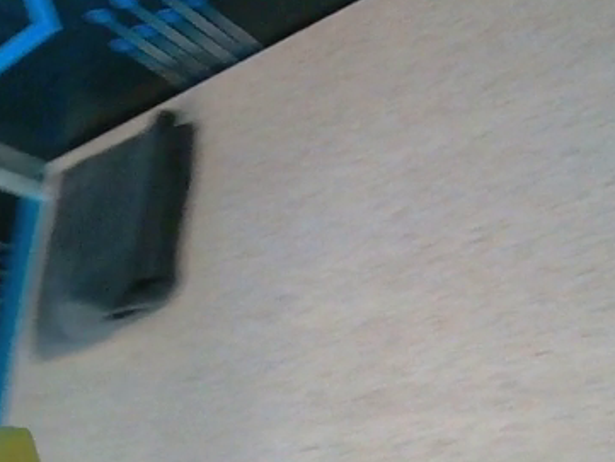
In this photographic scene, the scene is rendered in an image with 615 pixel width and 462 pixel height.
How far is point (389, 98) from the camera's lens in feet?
1.765

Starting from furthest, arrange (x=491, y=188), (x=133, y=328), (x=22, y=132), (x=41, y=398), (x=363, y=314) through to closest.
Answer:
1. (x=22, y=132)
2. (x=41, y=398)
3. (x=133, y=328)
4. (x=363, y=314)
5. (x=491, y=188)

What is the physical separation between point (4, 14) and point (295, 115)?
0.304 m

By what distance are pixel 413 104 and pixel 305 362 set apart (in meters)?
0.215

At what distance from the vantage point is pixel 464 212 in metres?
0.456

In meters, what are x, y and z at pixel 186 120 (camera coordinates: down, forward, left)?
(-0.119, 0.725, 0.129)

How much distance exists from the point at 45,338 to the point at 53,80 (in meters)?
0.280

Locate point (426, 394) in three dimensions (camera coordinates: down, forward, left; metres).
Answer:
(0.106, 0.432, -0.078)

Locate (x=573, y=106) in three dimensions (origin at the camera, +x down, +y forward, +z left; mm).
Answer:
(-82, 426, -176)

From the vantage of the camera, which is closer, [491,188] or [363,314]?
[491,188]

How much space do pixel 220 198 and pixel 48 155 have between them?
378 millimetres

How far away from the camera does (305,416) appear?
1.609ft

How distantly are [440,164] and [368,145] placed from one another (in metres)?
0.074

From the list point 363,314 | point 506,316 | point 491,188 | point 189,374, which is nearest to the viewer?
point 506,316

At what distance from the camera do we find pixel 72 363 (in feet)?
2.348

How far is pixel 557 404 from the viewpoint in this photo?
373 millimetres

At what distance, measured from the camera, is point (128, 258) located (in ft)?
2.030

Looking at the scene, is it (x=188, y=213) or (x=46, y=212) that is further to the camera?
(x=46, y=212)

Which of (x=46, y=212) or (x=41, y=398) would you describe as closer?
(x=41, y=398)

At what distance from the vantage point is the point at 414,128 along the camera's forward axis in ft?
1.671

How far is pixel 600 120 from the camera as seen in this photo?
41.0 centimetres

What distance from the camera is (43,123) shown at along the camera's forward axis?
2.738 ft

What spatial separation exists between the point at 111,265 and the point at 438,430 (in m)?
0.350
